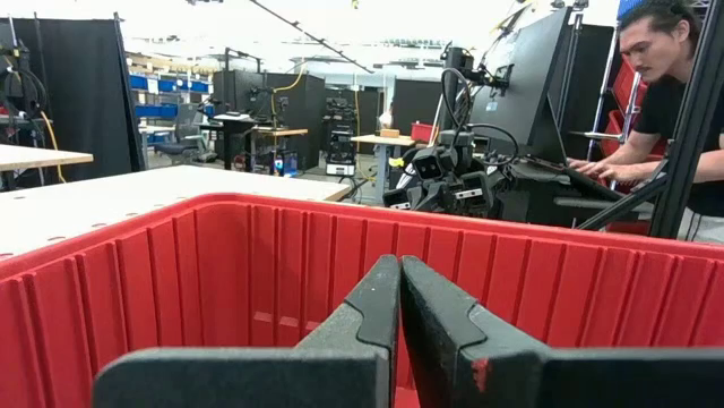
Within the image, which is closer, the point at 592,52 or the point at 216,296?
the point at 216,296

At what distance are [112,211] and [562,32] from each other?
57.48 inches

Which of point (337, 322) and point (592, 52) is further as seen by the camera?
point (592, 52)

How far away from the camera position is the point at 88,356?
0.261 m

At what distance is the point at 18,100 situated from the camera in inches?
101.14

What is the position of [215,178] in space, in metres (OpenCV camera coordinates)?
(-0.560, -0.108, 1.366)

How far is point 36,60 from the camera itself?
3269 mm

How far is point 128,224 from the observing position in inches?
11.37

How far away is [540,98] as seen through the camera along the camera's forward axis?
1.290m

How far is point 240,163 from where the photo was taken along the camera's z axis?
4.863m

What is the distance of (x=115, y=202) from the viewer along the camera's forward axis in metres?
0.983

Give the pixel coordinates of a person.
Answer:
(663, 102)

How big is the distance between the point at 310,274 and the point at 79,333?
19.8cm

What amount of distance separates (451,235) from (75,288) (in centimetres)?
30.2

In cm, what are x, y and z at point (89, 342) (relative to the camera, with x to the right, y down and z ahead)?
(-19.9, 9.8, 26.1)

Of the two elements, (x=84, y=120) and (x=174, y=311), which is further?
(x=84, y=120)

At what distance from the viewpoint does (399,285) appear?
0.088 m

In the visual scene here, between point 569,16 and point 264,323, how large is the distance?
134.4 centimetres
